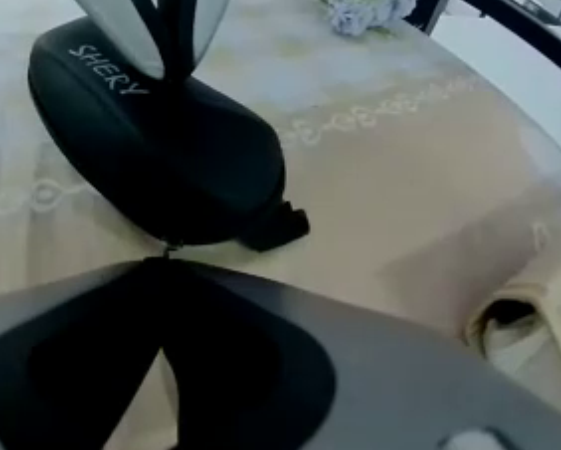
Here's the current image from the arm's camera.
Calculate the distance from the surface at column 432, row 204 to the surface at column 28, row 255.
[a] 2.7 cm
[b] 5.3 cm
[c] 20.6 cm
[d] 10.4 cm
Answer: [c] 20.6 cm
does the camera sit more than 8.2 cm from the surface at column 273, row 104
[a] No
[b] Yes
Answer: [b] Yes
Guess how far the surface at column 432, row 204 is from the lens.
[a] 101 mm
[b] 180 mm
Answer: [b] 180 mm
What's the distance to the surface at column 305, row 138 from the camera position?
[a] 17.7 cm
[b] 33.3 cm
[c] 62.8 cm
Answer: [a] 17.7 cm
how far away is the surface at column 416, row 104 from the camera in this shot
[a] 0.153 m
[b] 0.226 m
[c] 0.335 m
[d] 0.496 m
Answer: [b] 0.226 m
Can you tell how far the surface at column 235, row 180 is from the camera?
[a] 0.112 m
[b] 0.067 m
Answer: [a] 0.112 m
